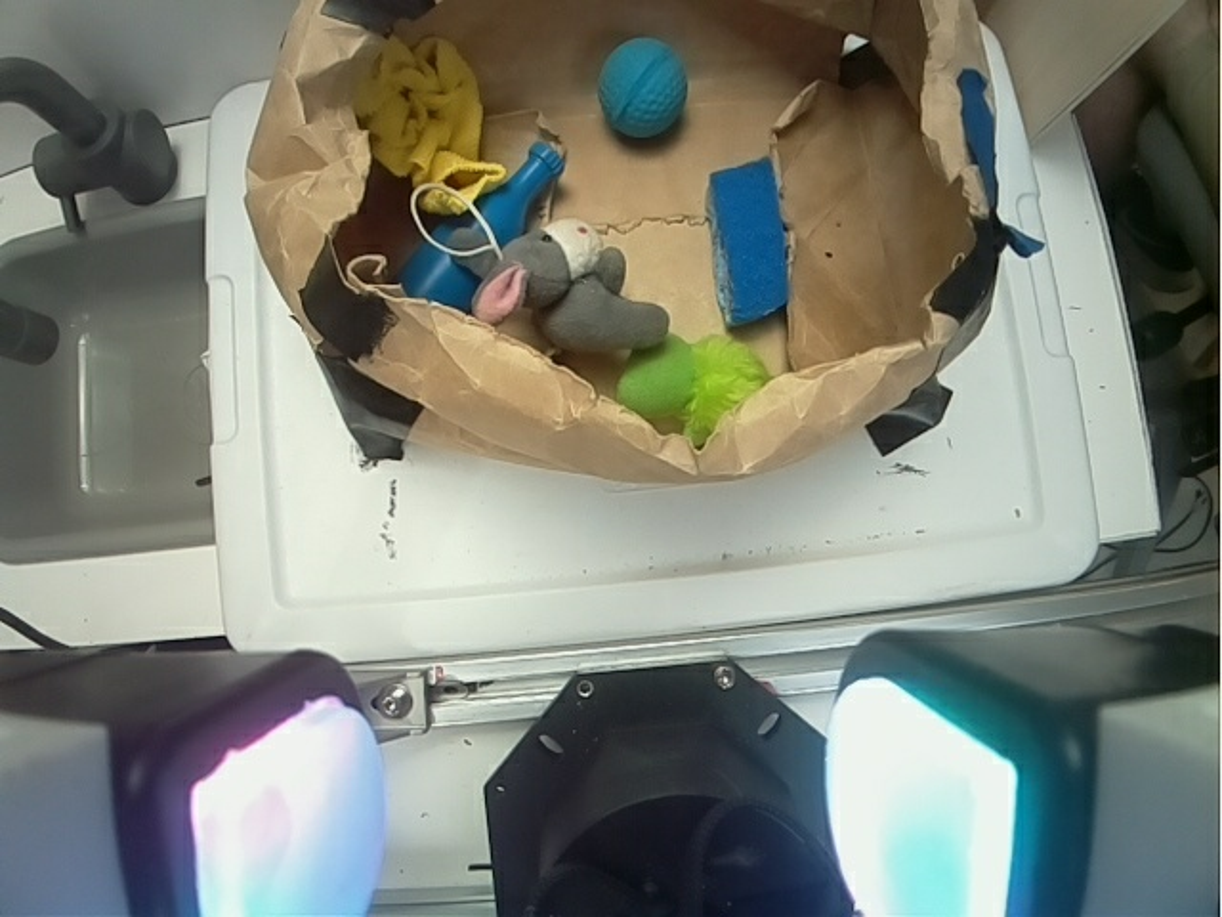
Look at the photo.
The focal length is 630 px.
What distance is the blue ball from the camera at?
approximately 26.0 cm

For my depth test, please say which of the sink and the lime-green plush is the farther object.
the sink

width of the blue sponge?
approximately 3.0 cm

Between the grey plush mouse and the white board, which is further from where the shot was taken?
the white board

Can you tell how far the blue sponge is from the camera?
approximately 26.2 cm

